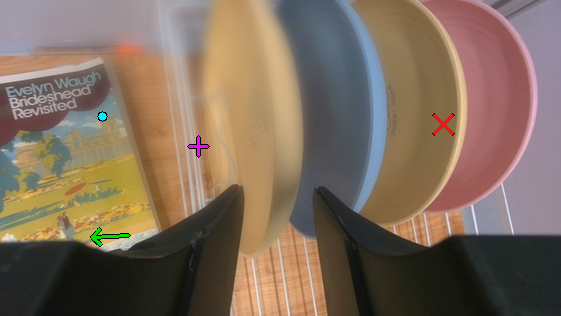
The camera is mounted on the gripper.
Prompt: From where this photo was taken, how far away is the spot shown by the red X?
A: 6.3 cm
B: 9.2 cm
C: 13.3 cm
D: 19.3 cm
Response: D

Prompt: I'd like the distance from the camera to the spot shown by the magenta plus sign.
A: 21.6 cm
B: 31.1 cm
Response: B

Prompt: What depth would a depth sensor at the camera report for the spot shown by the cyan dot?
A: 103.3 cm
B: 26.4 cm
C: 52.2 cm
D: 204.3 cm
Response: B

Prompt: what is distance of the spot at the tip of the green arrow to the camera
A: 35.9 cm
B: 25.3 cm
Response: B

